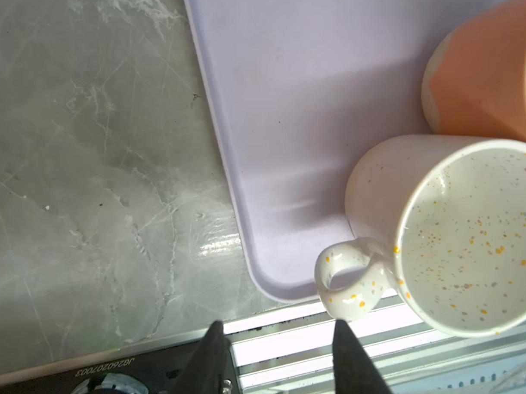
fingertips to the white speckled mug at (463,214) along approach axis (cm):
10.5
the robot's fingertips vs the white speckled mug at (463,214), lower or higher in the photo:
lower
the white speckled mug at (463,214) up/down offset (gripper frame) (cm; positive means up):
-2.7
